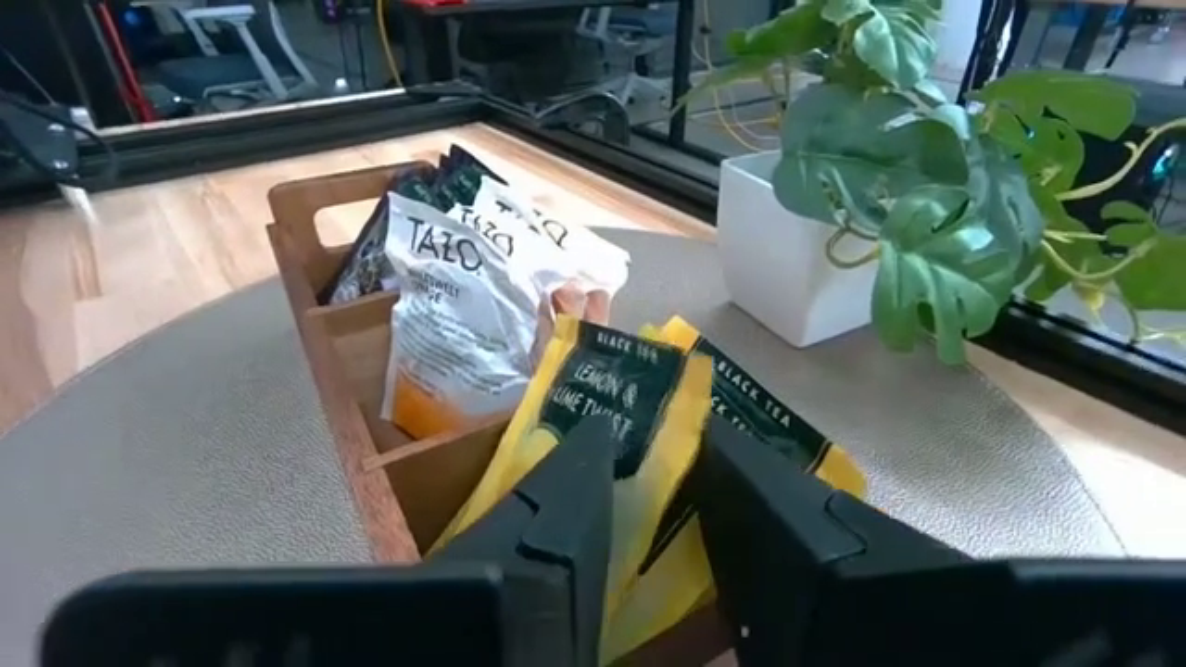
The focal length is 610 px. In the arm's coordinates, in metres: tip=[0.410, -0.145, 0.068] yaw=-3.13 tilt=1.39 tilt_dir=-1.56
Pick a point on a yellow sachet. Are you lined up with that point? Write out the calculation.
Yellow sachet: at (653, 499)
Spot straight below the gripper: (661, 438)
Offset right in the image ≈ -0.002 m
Offset up in the image ≈ -0.014 m
Image right, in the arm's axes = (cos(yaw), sin(yaw)) = (cos(-3.13), sin(-3.13)) = (-1.000, -0.012)
Image up, in the arm's axes = (-sin(yaw), cos(yaw)) = (0.012, -1.000)
Move = offset right * image right + offset up * image up = -0.002 * (-1.000, -0.012) + (-0.014) * (0.012, -1.000) = (0.002, 0.014) m
Target = tip + move = (0.410, -0.145) + (0.002, 0.014) = (0.412, -0.131) m
Length of the move = sqrt(0.002^2 + 0.014^2) = 0.014 m
Lined up (within 0.02 m)? 0.014 < 0.02, so yes
